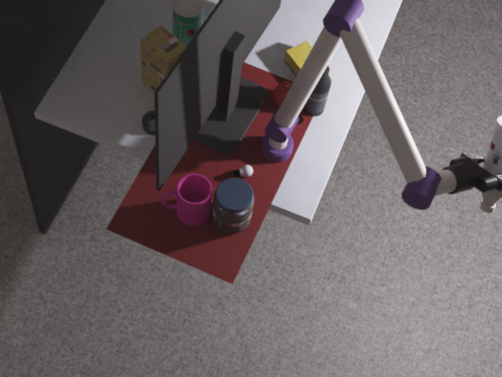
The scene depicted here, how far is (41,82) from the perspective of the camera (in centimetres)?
227.6

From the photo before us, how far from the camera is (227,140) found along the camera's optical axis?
2144mm

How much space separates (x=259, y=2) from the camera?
6.731 ft

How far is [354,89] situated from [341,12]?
0.640 meters

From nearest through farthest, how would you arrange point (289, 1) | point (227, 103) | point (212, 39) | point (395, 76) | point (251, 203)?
point (212, 39)
point (251, 203)
point (227, 103)
point (289, 1)
point (395, 76)

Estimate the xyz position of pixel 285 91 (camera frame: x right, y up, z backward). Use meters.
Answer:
(0.085, 0.235, -2.171)

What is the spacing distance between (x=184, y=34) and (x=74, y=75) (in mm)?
290

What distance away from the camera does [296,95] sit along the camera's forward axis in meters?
1.902

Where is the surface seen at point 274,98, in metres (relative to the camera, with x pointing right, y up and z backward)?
(0.057, 0.220, -2.192)

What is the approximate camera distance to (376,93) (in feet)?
5.447

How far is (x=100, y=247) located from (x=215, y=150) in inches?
30.74

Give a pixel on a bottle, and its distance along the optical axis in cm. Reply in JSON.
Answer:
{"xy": [318, 96], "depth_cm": 213.3}

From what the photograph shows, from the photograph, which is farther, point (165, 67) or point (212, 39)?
point (165, 67)

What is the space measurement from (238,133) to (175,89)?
1.407 feet

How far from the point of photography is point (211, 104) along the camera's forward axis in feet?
6.792

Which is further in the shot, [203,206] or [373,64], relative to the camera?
[203,206]

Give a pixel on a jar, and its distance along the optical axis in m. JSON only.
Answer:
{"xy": [233, 205], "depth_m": 1.946}

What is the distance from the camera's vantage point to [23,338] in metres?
2.604

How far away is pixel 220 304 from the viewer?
270.5 centimetres
